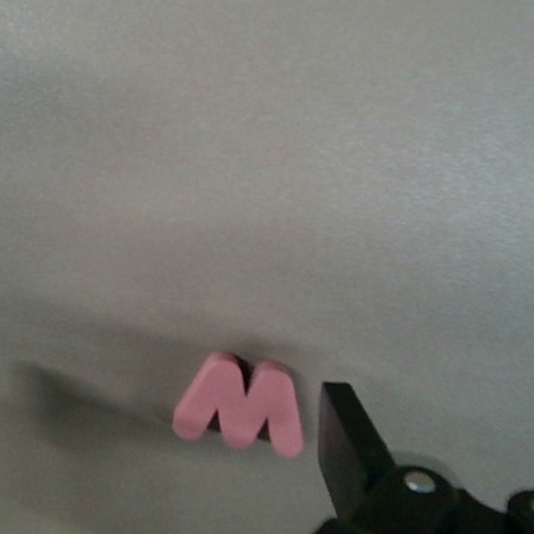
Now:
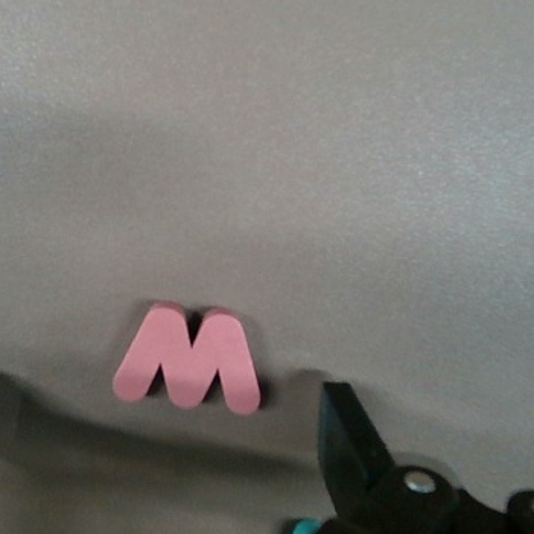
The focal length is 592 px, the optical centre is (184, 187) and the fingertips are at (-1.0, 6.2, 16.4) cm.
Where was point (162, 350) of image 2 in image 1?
[218, 397]
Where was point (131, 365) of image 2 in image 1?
[190, 409]
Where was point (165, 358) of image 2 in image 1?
[221, 404]
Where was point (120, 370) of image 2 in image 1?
[180, 411]
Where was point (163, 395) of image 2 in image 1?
[217, 434]
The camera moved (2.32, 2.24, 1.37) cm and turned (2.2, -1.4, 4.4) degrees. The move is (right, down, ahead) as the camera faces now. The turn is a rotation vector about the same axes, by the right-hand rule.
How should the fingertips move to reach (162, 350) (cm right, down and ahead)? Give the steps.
In image 1: (218, 397)
Lens distortion: small
Corrected for the turn = (218, 397) rotated by (-2.2, 1.4, -4.4) degrees = (250, 420)
Parallax in x = 250 - 162 = 88 px
Pixels from centre = 250 - 184 = 66 px
Depth = (focal length * move right - pixels from centre * move ahead) / parallax = (592 * 2.32 - 66 * 1.37) / 88 = (1373.44 - 90.42) / 88 = 1283.02 / 88 = 14.6 cm
Right of the camera = (x - centre x) * depth / focal length = (162 - 184) * 14.6 / 592 = -0.5 cm
Down from the camera = (y - centre y) * depth / focal length = (350 - 187) * 14.6 / 592 = 4.0 cm
Offset = (right, down, depth) - fingertips = (-0.5, 4.0, 14.6) - (-1.0, 6.2, 16.4) = (0.5, -2.2, -1.8) cm
Would the fingertips close on that exact spot? no
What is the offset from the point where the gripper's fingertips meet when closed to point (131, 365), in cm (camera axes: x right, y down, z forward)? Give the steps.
In image 1: (190, 409)
Lens distortion: small
Corrected for the turn = (190, 409) rotated by (-2.2, 1.4, -4.4) degrees = (223, 434)
Parallax in x = 223 - 131 = 92 px
Pixels from centre = 223 - 184 = 39 px
Depth = (focal length * move right - pixels from centre * move ahead) / parallax = (592 * 2.32 - 39 * 1.37) / 92 = (1373.44 - 53.43) / 92 = 1320.01 / 92 = 14.3 cm
Right of the camera = (x - centre x) * depth / focal length = (131 - 184) * 14.3 / 592 = -1.3 cm
Down from the camera = (y - centre y) * depth / focal length = (365 - 187) * 14.3 / 592 = 4.3 cm
Offset = (right, down, depth) - fingertips = (-1.3, 4.3, 14.3) - (-1.0, 6.2, 16.4) = (-0.3, -1.9, -2.1) cm
Would the fingertips close on that exact spot? no
